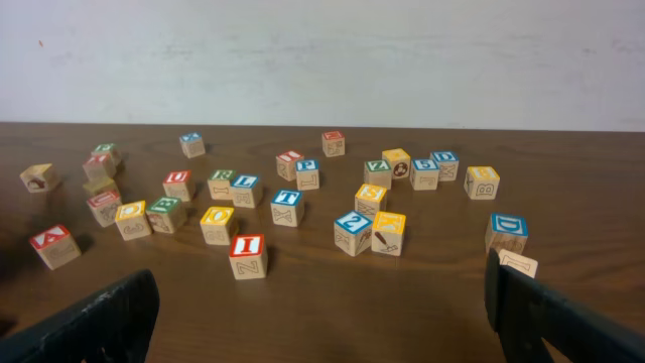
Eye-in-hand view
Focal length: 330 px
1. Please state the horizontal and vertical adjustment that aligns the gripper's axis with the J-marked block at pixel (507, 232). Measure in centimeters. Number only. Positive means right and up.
[17.8, -10.2]
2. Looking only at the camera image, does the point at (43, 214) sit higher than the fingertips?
Yes
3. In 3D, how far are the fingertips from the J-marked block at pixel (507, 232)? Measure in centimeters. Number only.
28.0
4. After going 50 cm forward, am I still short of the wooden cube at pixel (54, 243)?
No
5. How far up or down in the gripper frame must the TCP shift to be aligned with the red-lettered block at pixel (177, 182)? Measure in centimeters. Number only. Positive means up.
-10.3
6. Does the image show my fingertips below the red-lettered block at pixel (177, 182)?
Yes
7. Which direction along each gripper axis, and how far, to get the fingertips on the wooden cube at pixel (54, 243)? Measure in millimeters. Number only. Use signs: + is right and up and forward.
[-269, -123, 198]
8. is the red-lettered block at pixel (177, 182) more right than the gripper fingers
No
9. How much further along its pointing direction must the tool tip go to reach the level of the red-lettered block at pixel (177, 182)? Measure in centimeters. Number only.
30.4
